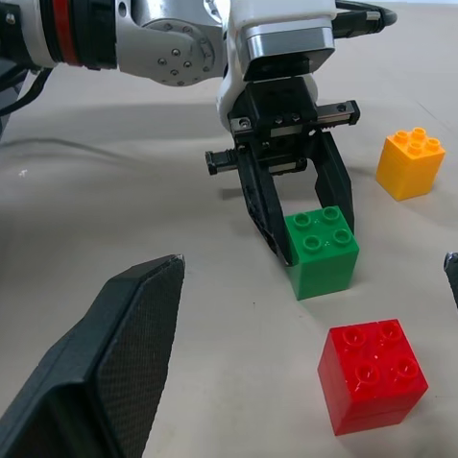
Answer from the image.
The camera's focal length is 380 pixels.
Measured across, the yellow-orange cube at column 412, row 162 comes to 0.041 m.
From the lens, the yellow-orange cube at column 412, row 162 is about 0.248 m away.
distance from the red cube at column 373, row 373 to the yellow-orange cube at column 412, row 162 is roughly 0.156 m
